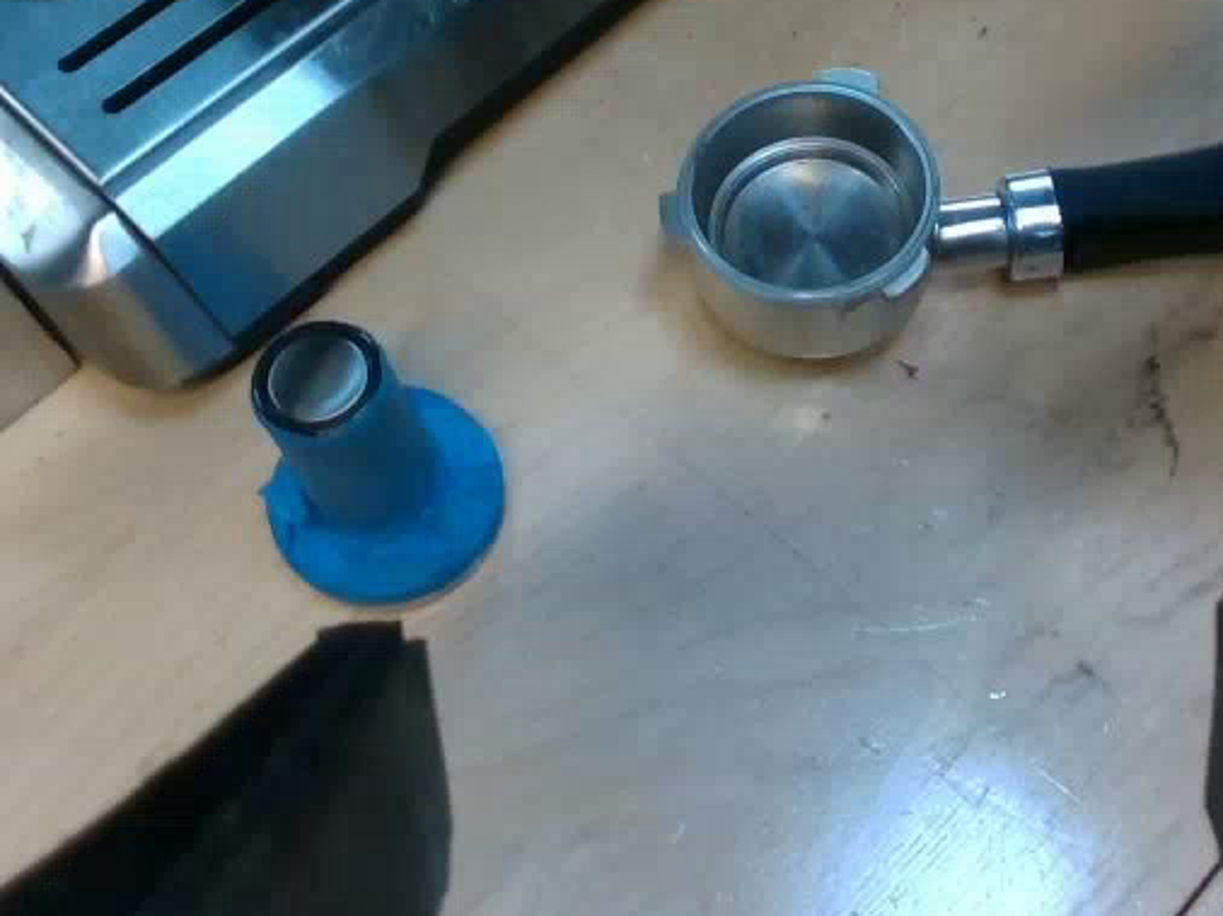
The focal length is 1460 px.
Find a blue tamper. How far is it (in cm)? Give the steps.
Location: (383, 496)
Edges: (288, 560), (424, 390)
Size in pixels = √((424 - 288)² + (560 - 390)²) = 218 px
True size ≈ 4.7 cm
Depth = focal length · true size / size in pixels = 1460 · 4.7 / 218 = 31.5 cm
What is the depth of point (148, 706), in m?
0.316
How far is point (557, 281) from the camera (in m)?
0.363
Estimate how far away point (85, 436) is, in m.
0.342
